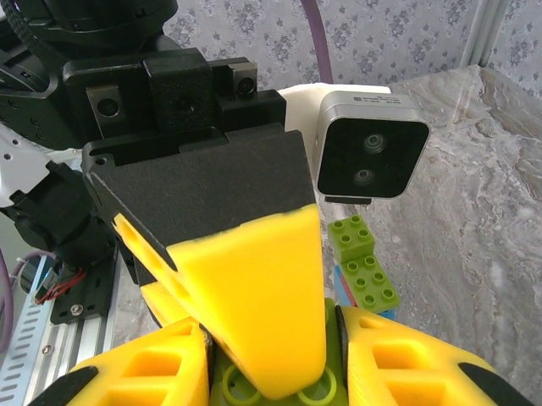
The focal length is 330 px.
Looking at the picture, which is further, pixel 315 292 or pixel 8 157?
pixel 8 157

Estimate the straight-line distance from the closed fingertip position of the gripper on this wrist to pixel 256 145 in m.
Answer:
0.05

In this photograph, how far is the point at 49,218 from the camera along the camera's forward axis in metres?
0.36

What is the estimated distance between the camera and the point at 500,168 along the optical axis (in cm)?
47.8

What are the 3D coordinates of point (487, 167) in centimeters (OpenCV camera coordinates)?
(31.7, -5.2, 48.2)

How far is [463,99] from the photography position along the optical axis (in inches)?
23.70

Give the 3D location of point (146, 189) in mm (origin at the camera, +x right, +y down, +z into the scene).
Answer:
(-30, -3, 80)

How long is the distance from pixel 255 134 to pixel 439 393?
0.08m

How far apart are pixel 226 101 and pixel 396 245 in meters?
0.36

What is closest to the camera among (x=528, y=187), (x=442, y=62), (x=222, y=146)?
(x=222, y=146)

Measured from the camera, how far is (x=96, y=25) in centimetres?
13.4

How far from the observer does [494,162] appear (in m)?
0.49

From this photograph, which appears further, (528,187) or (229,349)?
(528,187)

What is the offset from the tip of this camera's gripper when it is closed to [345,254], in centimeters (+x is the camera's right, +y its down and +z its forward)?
(6.1, 0.8, 18.8)

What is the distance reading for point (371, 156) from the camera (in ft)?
0.46

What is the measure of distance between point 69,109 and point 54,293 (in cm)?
33.0

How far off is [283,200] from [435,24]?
746 millimetres

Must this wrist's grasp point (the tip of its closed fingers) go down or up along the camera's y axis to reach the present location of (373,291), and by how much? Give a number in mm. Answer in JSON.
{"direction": "down", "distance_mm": 36}

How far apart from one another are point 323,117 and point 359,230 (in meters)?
0.17

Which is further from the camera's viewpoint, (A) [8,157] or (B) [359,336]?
(A) [8,157]

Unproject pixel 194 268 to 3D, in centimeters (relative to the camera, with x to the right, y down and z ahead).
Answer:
(-1.6, 1.3, 6.7)

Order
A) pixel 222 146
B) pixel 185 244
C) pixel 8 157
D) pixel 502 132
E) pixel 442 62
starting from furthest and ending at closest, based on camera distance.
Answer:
pixel 442 62
pixel 502 132
pixel 8 157
pixel 222 146
pixel 185 244

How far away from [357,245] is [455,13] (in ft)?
2.03

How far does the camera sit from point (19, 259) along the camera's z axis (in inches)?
18.50

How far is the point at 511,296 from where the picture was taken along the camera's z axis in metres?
0.35

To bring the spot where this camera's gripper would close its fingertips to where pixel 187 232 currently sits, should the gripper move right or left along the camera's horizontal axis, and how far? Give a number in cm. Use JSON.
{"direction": "left", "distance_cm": 1.9}

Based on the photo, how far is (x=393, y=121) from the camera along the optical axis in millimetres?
128
